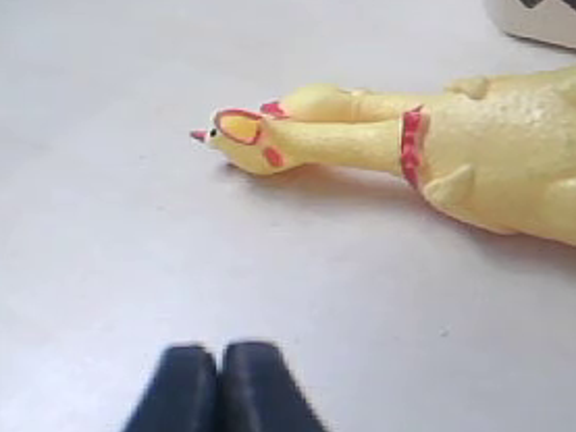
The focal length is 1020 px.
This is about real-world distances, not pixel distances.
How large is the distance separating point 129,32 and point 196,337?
378 mm

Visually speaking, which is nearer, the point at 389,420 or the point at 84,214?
the point at 389,420

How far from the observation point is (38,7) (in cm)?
93.3

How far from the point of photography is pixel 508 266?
530mm

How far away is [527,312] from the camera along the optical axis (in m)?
0.505

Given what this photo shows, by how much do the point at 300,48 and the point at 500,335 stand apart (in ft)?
1.056

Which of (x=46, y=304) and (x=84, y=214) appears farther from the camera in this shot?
(x=84, y=214)

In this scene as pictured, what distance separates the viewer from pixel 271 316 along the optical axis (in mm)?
545

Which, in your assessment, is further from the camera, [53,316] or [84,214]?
[84,214]

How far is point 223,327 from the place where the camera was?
1.796 ft

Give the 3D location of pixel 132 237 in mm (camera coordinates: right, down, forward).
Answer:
(-96, 14, 627)

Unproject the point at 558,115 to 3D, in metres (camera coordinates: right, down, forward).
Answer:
(0.126, -0.048, 0.490)

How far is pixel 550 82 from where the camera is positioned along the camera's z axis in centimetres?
50.4

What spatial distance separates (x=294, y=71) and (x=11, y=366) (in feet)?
0.960

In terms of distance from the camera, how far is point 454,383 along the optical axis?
0.484 m

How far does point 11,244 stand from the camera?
65.4 cm

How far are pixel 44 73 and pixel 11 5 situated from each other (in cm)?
16.7

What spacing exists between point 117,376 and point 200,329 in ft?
0.164

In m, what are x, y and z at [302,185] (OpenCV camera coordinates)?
(0.009, -0.018, 0.622)

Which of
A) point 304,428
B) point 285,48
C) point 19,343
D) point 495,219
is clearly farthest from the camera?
point 285,48

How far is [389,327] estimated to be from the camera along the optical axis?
51.9cm

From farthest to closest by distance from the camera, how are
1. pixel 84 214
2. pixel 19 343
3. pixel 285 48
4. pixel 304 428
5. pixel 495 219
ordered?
pixel 285 48, pixel 84 214, pixel 19 343, pixel 495 219, pixel 304 428

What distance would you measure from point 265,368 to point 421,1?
0.677 metres
